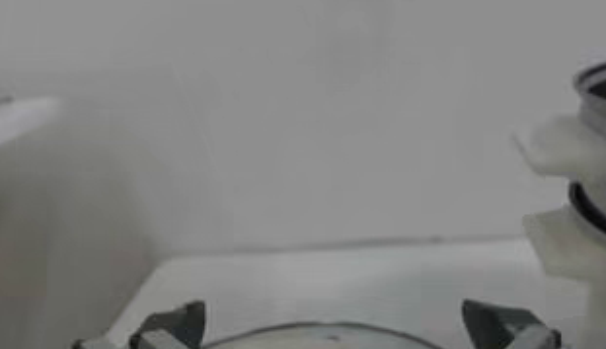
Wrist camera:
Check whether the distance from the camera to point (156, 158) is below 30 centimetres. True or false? false
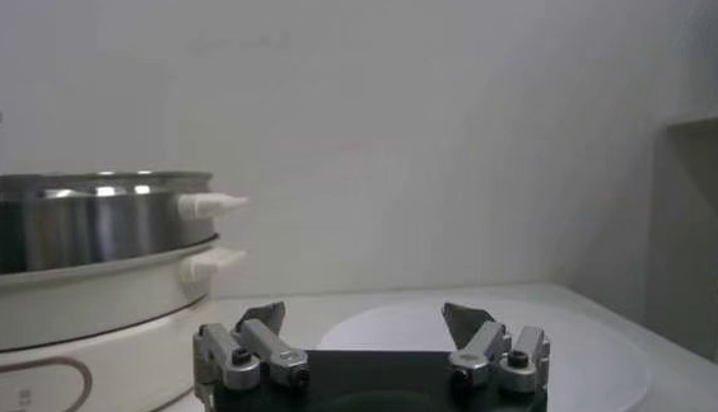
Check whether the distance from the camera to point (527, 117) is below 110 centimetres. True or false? true
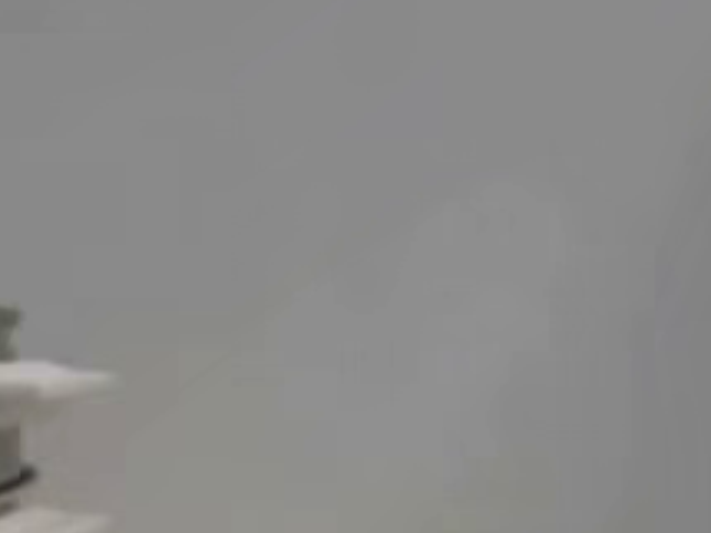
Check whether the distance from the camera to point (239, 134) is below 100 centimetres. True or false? true
